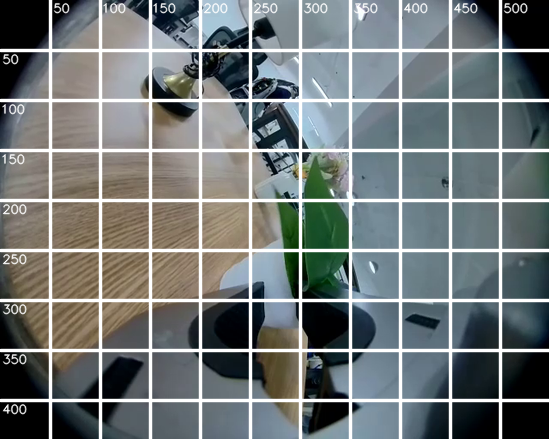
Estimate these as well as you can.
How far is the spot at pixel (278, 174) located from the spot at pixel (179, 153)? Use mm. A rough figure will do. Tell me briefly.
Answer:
260 millimeters or so.
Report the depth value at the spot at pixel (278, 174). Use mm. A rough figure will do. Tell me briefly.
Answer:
Around 364 millimeters.
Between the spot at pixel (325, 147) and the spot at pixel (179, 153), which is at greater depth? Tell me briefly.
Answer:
The spot at pixel (325, 147) is deeper.
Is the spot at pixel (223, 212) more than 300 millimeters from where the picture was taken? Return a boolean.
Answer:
false
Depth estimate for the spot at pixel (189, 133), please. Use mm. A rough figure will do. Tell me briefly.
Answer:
The spot at pixel (189, 133) sits about 190 millimeters away.
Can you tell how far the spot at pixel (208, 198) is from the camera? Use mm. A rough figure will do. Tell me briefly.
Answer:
Its depth is about 187 millimeters.
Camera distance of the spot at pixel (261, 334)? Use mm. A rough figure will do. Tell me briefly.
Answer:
That's 158 millimeters.
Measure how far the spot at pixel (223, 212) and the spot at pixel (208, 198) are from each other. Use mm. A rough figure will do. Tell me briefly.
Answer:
Looks like 36 millimeters.
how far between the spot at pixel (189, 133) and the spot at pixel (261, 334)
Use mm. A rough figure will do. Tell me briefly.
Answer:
It's about 367 millimeters.
